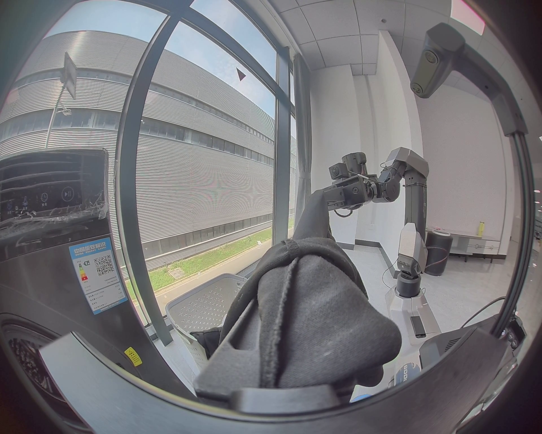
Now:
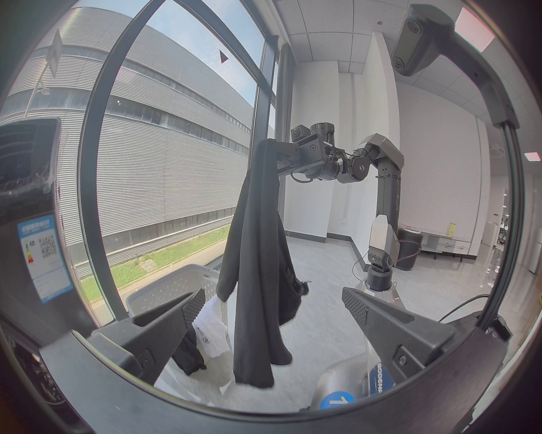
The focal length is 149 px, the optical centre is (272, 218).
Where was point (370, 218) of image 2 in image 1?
[398, 224]
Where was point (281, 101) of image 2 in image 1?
[300, 110]
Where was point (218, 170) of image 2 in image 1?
[243, 181]
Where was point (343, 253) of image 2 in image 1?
[373, 260]
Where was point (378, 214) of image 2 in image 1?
[406, 222]
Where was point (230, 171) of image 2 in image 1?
[254, 181]
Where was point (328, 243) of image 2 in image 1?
[357, 250]
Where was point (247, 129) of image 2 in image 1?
[270, 140]
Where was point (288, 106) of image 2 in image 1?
[307, 115]
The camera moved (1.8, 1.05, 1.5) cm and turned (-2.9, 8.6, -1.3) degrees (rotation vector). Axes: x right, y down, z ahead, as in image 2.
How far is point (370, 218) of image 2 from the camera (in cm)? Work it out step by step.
Same point in image 1: (398, 224)
Lens distortion: too large to triangulate
Depth by eye ≈ 151.3 cm
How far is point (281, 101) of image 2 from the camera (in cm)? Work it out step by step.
Same point in image 1: (300, 110)
Lens distortion: too large to triangulate
Depth by eye ≈ 153.3 cm
